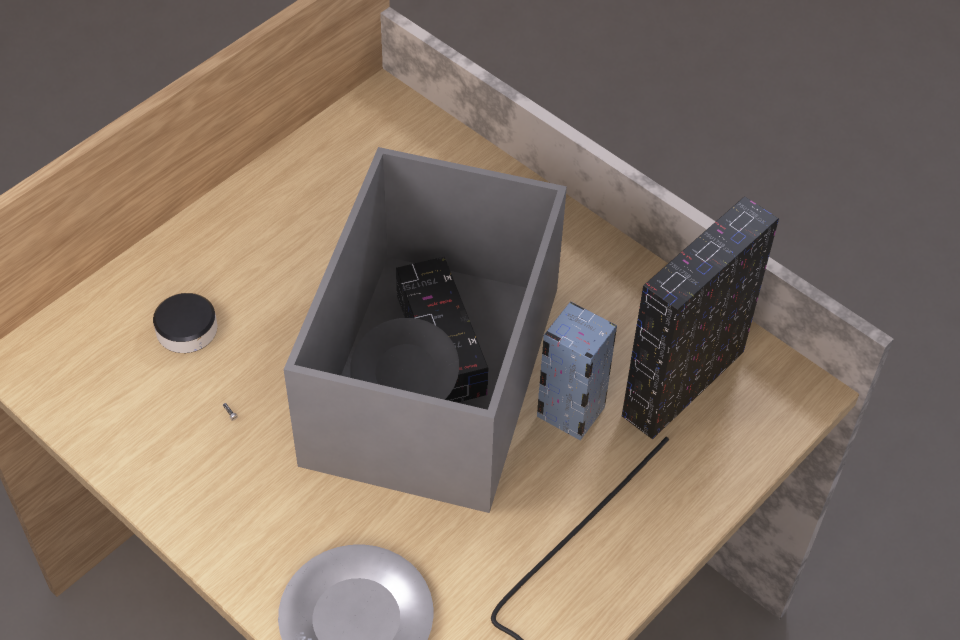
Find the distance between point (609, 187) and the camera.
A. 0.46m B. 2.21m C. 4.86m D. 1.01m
B. 2.21m
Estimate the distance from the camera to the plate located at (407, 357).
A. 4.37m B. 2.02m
B. 2.02m
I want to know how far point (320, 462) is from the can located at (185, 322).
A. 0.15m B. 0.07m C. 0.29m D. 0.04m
C. 0.29m
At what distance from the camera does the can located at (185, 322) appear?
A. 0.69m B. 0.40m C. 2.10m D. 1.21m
C. 2.10m
